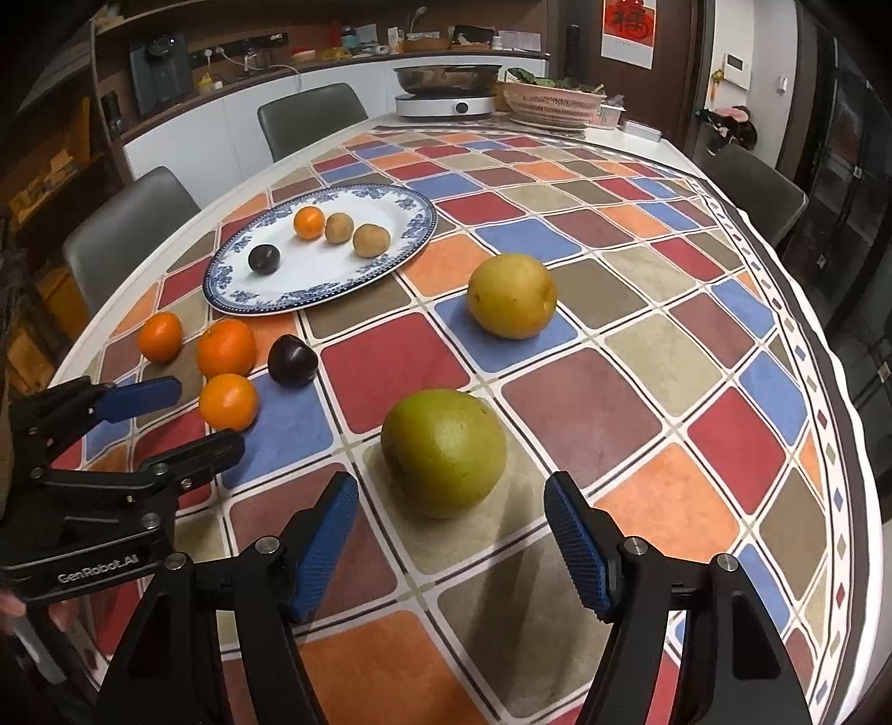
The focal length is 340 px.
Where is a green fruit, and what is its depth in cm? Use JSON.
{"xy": [444, 451], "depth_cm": 11.1}
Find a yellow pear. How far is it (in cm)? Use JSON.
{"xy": [510, 294], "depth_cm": 16.8}
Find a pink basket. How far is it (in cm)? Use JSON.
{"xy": [553, 100], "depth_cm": 49.3}
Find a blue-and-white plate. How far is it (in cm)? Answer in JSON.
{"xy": [389, 195], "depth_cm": 31.0}
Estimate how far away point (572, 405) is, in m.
0.170
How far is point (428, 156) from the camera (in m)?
0.430
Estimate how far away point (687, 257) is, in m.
0.264
